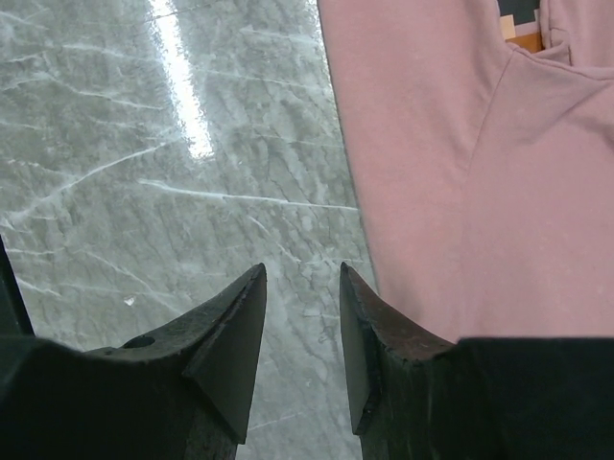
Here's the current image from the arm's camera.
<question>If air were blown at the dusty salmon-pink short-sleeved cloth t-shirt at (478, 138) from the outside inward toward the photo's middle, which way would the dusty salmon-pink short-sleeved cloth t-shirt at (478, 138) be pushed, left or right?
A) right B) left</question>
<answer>B</answer>
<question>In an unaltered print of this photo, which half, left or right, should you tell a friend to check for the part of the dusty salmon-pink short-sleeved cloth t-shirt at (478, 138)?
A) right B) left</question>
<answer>A</answer>
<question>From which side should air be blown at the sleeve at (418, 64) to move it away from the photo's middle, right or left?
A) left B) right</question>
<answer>A</answer>
